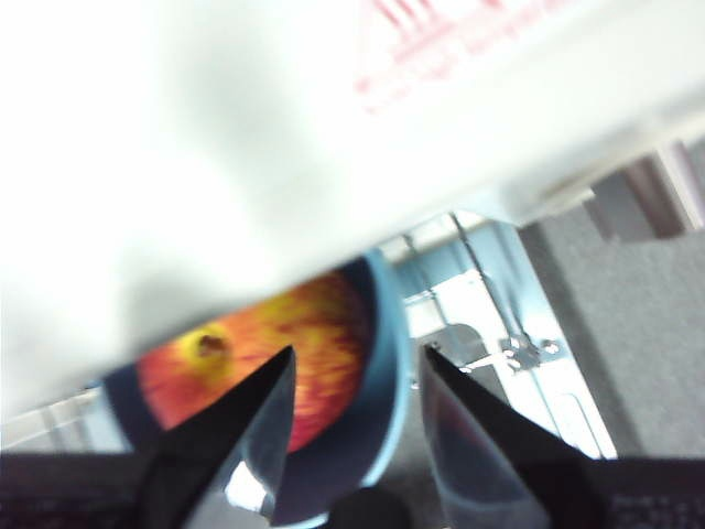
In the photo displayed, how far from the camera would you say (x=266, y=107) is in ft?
0.231

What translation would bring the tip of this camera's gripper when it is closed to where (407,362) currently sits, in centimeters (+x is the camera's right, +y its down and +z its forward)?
(1.4, 0.5, 2.1)

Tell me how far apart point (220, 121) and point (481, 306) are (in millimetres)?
203

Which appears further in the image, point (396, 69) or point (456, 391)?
point (456, 391)

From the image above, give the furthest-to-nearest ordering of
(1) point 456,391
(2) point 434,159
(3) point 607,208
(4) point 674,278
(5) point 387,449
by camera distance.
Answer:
1. (4) point 674,278
2. (5) point 387,449
3. (3) point 607,208
4. (1) point 456,391
5. (2) point 434,159

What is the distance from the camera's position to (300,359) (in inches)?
6.07

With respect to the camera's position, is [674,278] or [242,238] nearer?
[242,238]

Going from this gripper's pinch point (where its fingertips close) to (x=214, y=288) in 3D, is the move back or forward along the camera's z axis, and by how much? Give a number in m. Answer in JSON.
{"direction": "back", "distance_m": 0.058}

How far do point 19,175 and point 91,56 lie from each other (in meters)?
0.027

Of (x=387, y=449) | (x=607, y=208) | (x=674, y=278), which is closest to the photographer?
(x=607, y=208)

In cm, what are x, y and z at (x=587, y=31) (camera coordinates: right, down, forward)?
(2.5, -2.6, 5.5)

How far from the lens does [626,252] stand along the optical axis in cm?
24.3

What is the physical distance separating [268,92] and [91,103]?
3.0cm

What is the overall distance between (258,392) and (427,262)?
15.7 centimetres

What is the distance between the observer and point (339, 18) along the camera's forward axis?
0.065 meters

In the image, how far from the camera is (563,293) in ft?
0.834

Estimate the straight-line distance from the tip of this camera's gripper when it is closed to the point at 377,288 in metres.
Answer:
0.031

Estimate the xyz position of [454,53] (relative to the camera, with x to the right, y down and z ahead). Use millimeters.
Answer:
(11, -25, 61)

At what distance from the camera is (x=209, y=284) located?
0.076m

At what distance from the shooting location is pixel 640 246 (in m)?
0.240

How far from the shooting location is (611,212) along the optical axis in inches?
4.79

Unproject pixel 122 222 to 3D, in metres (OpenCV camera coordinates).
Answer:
(-0.039, -0.007, 0.081)

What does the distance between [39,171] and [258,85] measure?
43mm

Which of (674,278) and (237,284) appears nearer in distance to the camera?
(237,284)

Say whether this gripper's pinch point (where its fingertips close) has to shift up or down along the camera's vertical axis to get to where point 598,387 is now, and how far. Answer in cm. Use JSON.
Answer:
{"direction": "down", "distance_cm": 3.7}

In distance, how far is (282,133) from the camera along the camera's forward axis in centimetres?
7.0
